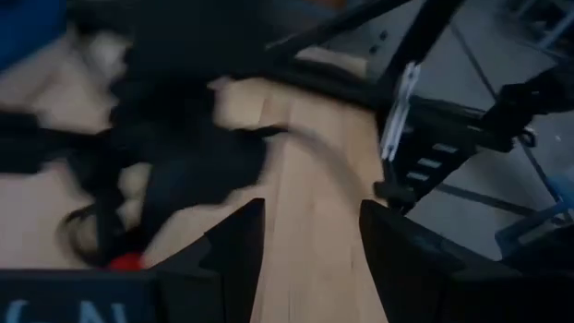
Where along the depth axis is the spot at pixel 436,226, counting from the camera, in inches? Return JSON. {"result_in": 63.1}
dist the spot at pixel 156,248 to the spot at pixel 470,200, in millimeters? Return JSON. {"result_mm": 2001}
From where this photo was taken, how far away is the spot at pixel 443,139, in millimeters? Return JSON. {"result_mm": 566}
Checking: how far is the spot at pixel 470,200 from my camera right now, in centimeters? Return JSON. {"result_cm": 183.1}
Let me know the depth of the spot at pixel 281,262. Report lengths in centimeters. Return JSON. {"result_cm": 31.7}
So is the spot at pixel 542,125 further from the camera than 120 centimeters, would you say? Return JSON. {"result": true}
